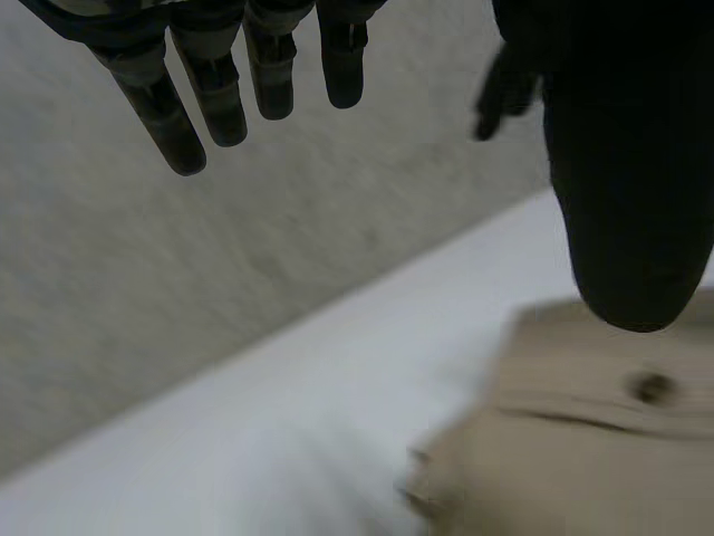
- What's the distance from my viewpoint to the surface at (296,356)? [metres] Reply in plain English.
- The range from the camera to the surface at (296,356) is 0.570 metres.
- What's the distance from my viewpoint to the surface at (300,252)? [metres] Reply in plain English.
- The range from the camera to the surface at (300,252) is 0.693 metres.
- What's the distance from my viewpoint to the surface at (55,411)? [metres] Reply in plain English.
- The range from the camera to the surface at (55,411) is 0.561 metres.
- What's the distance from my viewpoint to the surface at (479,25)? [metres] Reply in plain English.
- The range from the camera to the surface at (479,25) is 0.814 metres.
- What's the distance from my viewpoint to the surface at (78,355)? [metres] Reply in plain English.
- The range from the camera to the surface at (78,355) is 0.570 metres.
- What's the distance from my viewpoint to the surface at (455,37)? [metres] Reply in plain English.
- The range from the camera to the surface at (455,37) is 0.794 metres.
